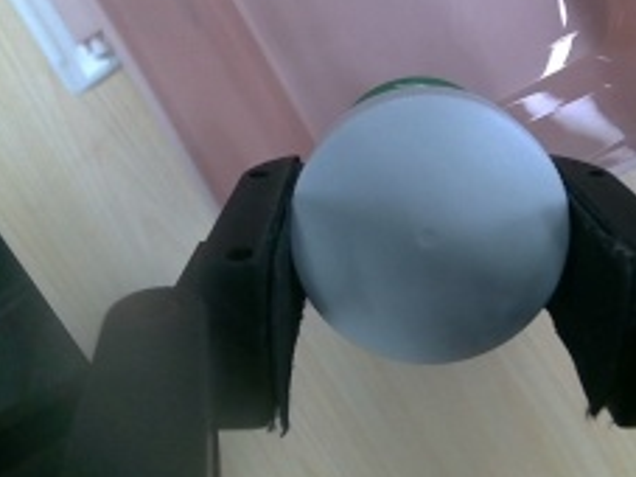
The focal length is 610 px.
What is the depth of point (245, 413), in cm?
7.6
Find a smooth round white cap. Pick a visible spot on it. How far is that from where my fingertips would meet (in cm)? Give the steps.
Where the fingertips would meet: pixel (413, 214), depth: about 11.2 cm
Smooth round white cap: pixel (430, 203), depth: about 7.9 cm
Ahead = object depth - fingertip depth = 7.9 - 11.2 = -3.3 cm
Right of the fingertips: about -0.1 cm
Down from the fingertips: about -0.4 cm
Total distance = sqrt(ahead^2 + right^2 + down^2) = sqrt((-3.3)^2 + (-0.1)^2 + (-0.4)^2) = 3.3 cm
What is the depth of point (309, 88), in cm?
27.8
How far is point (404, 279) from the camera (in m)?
0.080
